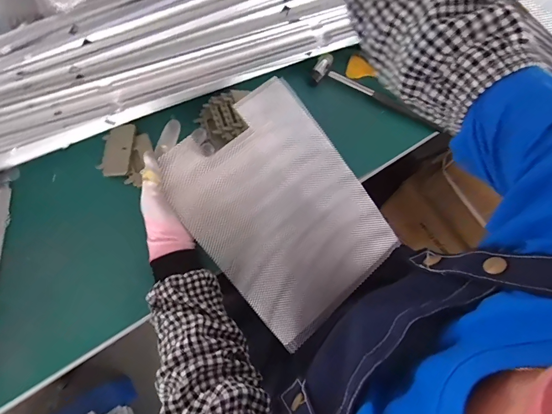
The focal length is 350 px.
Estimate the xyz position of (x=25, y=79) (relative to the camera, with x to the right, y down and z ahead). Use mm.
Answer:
(-368, -187, 520)

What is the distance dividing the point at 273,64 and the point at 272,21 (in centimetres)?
7.1

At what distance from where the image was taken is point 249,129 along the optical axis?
1.718 ft

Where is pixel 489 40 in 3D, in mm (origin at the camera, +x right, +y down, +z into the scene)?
(176, -138, 292)

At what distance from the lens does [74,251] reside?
57.5cm

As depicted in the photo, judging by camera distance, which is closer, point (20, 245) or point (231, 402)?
point (231, 402)

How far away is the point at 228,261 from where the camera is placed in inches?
20.18

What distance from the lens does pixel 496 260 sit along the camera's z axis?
26.7 cm

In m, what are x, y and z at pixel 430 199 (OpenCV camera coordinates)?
(0.362, -0.018, 0.827)

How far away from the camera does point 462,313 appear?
0.861ft

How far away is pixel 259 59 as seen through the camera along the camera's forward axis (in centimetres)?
59.2

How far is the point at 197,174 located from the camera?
50.1cm

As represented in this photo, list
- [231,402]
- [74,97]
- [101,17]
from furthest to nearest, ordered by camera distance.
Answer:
1. [101,17]
2. [74,97]
3. [231,402]

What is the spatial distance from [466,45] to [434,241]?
651 mm

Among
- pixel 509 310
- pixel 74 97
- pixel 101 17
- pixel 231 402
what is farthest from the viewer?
pixel 101 17

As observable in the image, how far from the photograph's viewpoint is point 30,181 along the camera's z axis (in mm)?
543

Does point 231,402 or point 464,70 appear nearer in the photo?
point 464,70

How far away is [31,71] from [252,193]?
1.222ft

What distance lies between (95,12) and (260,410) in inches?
23.65

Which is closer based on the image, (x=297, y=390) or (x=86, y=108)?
(x=297, y=390)

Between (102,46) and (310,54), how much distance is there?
1.095ft

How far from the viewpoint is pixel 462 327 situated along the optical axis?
0.833 feet

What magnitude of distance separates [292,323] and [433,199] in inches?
19.22
